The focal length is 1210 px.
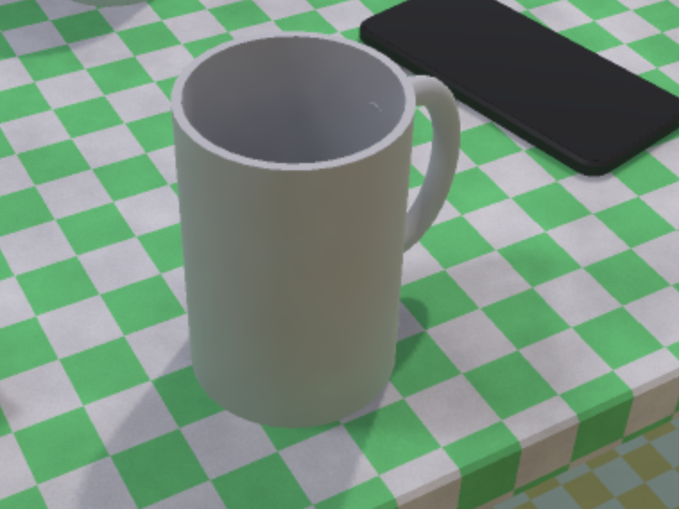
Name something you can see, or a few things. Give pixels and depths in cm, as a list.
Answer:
- mug (301,228): 34.7 cm
- phone (527,77): 55.2 cm

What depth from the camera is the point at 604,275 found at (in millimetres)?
465

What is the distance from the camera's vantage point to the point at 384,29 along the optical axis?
22.82 inches

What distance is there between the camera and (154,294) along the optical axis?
0.451 metres

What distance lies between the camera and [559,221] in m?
0.489

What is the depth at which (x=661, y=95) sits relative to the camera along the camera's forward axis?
1.784 feet

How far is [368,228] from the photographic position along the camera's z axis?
0.357m

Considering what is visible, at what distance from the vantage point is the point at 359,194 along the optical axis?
34.6 cm

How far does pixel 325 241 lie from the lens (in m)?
0.352
